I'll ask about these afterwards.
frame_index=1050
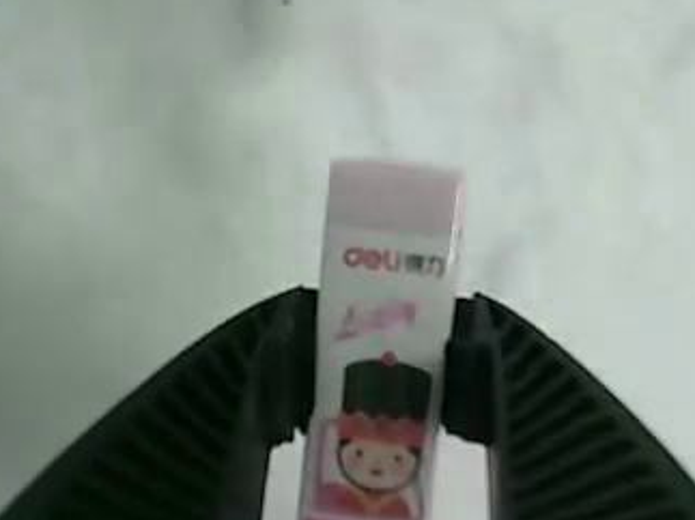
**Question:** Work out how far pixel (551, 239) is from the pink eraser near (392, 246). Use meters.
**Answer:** 0.063m.

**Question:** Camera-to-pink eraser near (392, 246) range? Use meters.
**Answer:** 0.132m.

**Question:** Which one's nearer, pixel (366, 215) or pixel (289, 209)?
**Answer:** Pixel (366, 215).

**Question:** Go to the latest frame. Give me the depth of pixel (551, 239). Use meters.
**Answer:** 0.185m.

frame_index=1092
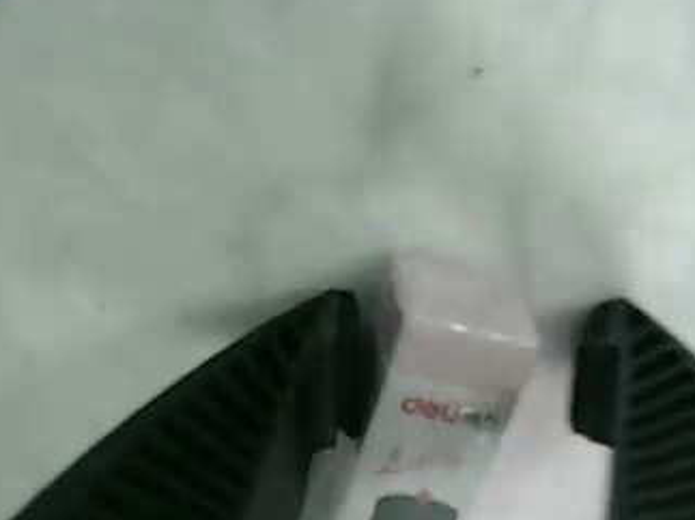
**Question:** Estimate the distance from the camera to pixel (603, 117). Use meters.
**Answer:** 0.136m.

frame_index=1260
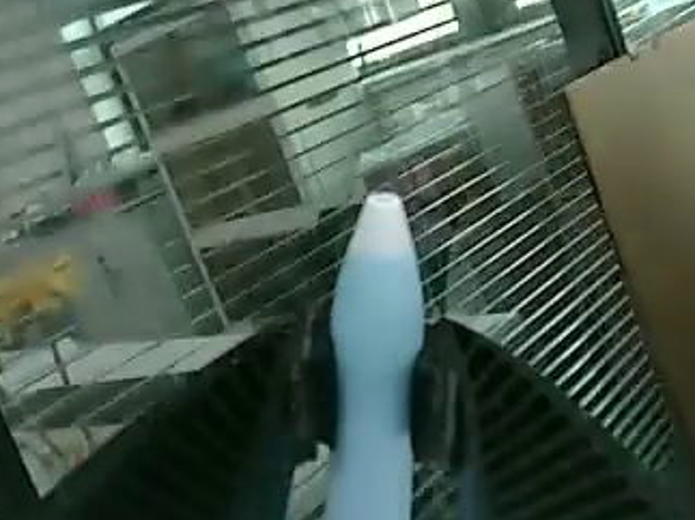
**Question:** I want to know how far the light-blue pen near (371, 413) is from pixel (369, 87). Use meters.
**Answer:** 0.919m.

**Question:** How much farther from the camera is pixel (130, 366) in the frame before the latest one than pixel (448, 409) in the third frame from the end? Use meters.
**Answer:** 0.024m.

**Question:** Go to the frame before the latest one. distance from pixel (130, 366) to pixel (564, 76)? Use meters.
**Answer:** 0.080m.

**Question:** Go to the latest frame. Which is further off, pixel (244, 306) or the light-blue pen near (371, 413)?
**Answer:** Pixel (244, 306).

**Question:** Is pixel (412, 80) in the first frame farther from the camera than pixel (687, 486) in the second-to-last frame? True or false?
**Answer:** True.

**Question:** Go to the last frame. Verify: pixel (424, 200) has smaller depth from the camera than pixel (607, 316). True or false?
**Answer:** True.

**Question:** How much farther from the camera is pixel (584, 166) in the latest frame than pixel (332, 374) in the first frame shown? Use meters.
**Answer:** 1.126m.

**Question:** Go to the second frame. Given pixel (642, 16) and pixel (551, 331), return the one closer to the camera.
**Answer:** Pixel (642, 16).

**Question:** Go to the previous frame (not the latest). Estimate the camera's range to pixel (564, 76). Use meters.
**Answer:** 0.134m.

